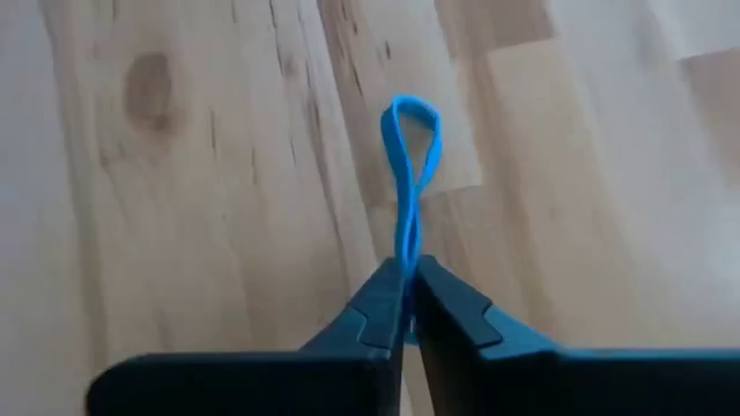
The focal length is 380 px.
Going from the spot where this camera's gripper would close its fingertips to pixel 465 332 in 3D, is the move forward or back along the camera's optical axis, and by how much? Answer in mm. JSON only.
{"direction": "back", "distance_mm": 46}

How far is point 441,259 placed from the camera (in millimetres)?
126

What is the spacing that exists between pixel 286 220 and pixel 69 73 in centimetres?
9.3

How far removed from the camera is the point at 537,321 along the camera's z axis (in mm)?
124

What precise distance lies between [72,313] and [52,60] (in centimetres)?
8.8

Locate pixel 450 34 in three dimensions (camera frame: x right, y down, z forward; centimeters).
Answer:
(2.7, -6.6, 14.1)

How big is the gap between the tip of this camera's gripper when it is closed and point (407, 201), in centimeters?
2.4

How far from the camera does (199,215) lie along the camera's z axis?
0.408ft

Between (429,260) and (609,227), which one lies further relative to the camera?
(609,227)

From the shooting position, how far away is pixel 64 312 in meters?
0.117

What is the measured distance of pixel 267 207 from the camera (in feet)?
0.414

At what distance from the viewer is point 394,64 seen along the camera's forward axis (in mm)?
138

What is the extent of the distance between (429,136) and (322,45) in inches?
2.05

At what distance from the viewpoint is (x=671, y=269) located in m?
0.129

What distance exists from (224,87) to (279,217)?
0.169 feet

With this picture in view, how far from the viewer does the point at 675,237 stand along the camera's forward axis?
13.2 cm

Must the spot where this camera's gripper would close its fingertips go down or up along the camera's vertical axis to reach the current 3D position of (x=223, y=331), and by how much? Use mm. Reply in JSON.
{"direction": "down", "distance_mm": 20}

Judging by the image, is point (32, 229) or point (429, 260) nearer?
point (429, 260)

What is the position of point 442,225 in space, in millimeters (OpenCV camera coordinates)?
(22, 6, 128)

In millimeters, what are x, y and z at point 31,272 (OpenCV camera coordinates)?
(-110, 20, 118)

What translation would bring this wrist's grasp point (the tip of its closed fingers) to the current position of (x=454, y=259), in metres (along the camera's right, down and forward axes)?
(0.015, -0.001, 0.017)

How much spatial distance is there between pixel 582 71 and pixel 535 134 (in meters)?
0.033

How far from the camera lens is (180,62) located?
13.4 centimetres
